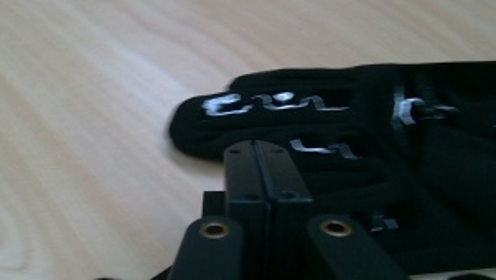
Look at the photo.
Say how far the glove at pixel <450, 145> is from the spot at pixel <371, 13>. A rough figure will do. Use a full sentence.

The estimated distance from the spot at pixel <371, 13> to the glove at pixel <450, 145> is 10 cm.

The spot at pixel <371, 13> and the glove at pixel <450, 145>: which of them is farther from the lens? Use a full sentence.

Looking at the spot at pixel <371, 13> and the glove at pixel <450, 145>, the one further back is the spot at pixel <371, 13>.

How far into the scene is the spot at pixel <424, 143>, counting from the camera? A rough figure will do. Use a full sentence.

As far as I can tell, the spot at pixel <424, 143> is 15 cm from the camera.

How far does the spot at pixel <395, 211> sit from the spot at pixel <129, 25>? A rough figure will do. Use a full sentence.

The straight-line distance between the spot at pixel <129, 25> and the spot at pixel <395, 211> is 15 cm.

